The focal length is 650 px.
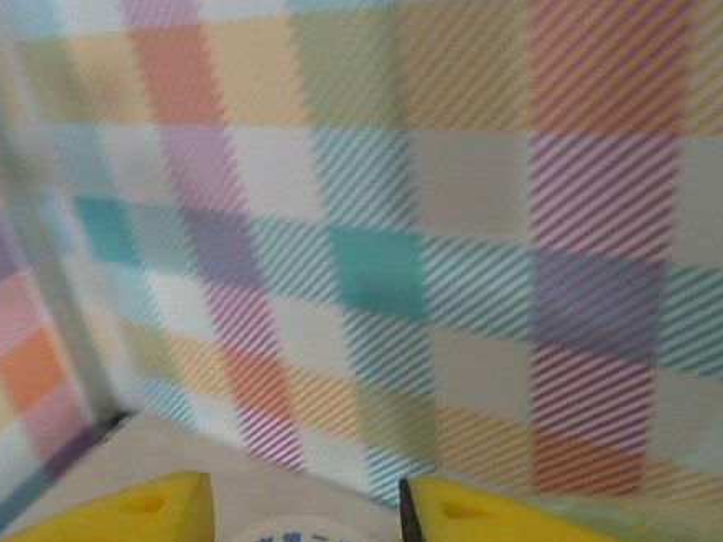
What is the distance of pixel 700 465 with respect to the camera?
510mm

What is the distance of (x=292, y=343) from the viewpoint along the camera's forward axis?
2.184 ft

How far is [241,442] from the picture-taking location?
2.650 ft

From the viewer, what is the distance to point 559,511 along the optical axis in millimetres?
360

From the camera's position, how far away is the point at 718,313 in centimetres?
44.5

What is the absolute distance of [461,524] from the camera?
0.075 meters

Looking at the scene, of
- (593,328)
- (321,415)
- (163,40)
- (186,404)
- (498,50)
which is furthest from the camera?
(186,404)

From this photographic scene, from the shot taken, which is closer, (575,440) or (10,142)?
(575,440)

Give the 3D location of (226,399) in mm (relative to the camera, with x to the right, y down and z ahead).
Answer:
(-164, 156, 777)

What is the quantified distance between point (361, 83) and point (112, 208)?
1.176ft

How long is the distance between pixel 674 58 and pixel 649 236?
114 millimetres

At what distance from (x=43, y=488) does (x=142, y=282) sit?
0.361 m

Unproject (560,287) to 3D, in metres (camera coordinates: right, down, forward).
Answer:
(0.144, 0.012, 0.488)

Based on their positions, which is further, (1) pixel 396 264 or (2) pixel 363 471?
(2) pixel 363 471

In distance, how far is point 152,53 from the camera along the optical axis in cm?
55.7

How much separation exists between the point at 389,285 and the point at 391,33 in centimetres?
21.1

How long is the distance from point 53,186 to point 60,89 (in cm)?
13.6

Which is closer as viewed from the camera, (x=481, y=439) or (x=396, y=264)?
(x=396, y=264)

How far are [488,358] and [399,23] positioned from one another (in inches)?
10.89

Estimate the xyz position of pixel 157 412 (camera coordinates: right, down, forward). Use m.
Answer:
(-0.284, 0.197, 0.878)

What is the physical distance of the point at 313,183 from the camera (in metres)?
0.546

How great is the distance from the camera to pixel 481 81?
437mm

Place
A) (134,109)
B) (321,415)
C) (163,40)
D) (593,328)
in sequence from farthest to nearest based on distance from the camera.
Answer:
(321,415) → (134,109) → (163,40) → (593,328)
